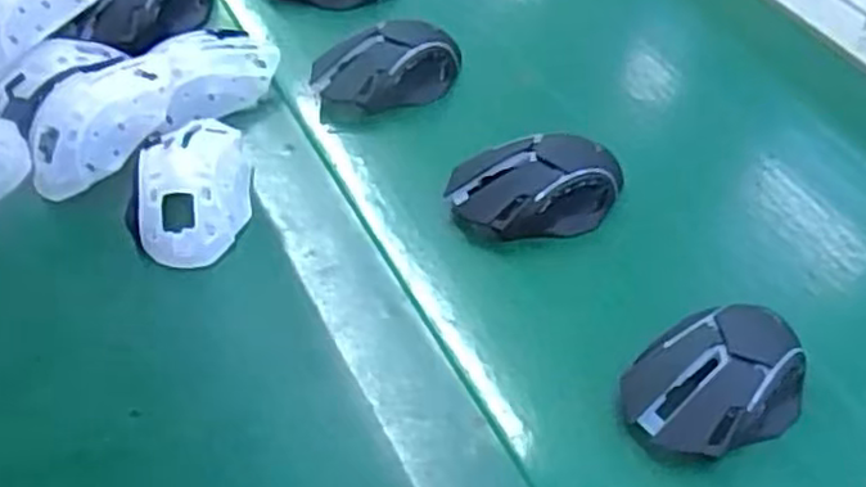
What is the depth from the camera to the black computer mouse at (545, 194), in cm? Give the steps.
Opposite edges: (443, 194), (624, 181)
Actual size across the line of sight: about 11.3 cm
Size in the image = sqrt((624 - 443)^2 + (194 - 181)^2) = 181 px
Focal length: about 830 px
Depth = focal length * actual size / size in the image = 830 * 11.3 / 181 = 51.8 cm
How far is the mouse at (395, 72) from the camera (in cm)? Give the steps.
Opposite edges: (309, 85), (460, 51)
Actual size across the line of sight: about 11.0 cm
Size in the image = sqrt((460 - 309)^2 + (85 - 51)^2) = 155 px
Depth = focal length * actual size / size in the image = 830 * 11.0 / 155 = 58.9 cm
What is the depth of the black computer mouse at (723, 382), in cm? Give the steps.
Opposite edges: (619, 382), (805, 382)
Actual size across the line of sight: about 9.7 cm
Size in the image = 805 - 619 = 186 px
Depth = focal length * actual size / size in the image = 830 * 9.7 / 186 = 43.3 cm
